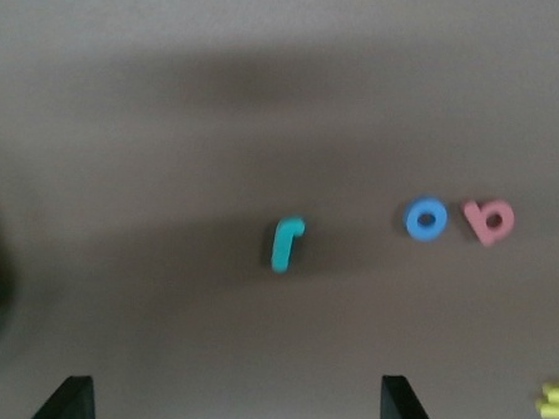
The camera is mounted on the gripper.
| distance from camera to the point at column 21, row 159 | 0.25 meters |
| 3D dist the point at column 21, row 159 to the point at column 75, row 267 | 0.07 meters |
| estimated depth of the point at column 178, row 363 | 0.31 meters |
| depth at the point at column 426, row 311 | 0.32 meters |
| more distant: the point at column 75, row 267 or the point at column 471, row 325 | the point at column 471, row 325 |
| camera depth of the point at column 107, row 310 | 0.29 meters |
| measured depth of the point at column 539, row 295 | 0.32 meters |
